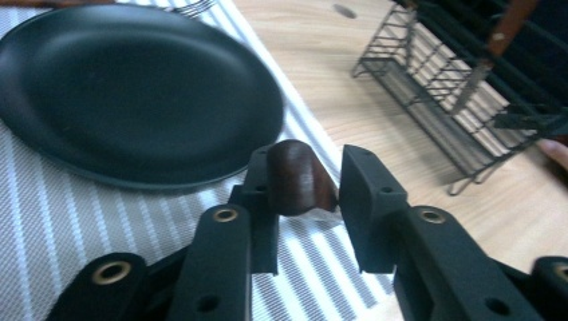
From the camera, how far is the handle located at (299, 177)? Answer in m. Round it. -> Roughly 0.08 meters from the viewpoint.
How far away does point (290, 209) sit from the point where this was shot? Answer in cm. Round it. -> Around 8 centimeters.
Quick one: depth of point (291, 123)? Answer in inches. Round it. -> 12 inches, roughly.
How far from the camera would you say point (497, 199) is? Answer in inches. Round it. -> Maybe 14 inches.
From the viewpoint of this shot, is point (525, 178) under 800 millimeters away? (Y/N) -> Y
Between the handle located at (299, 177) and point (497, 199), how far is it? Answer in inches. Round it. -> 15 inches
